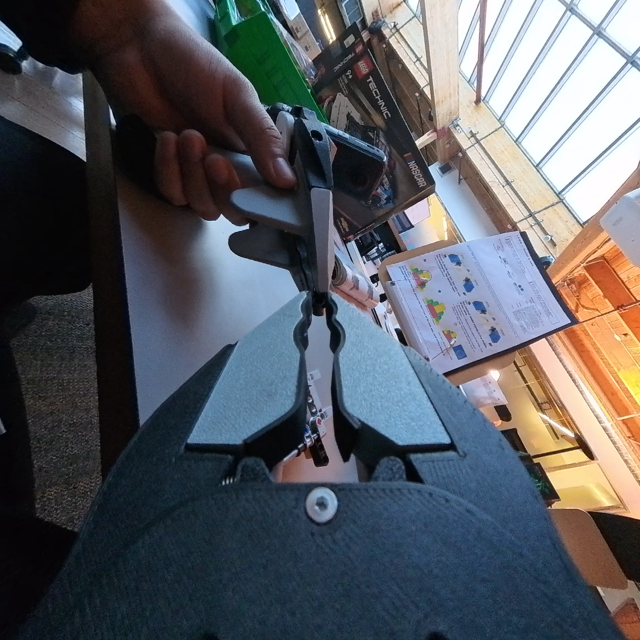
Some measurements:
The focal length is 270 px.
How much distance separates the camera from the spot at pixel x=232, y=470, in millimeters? Depth: 60 mm.
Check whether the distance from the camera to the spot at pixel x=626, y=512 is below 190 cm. No.
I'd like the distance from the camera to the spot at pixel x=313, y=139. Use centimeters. Around 16.6 cm.
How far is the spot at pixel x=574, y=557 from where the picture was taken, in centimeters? It's roughly 137.7 cm from the lens.
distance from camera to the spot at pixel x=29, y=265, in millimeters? About 236 mm.
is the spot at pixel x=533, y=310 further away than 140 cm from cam No.
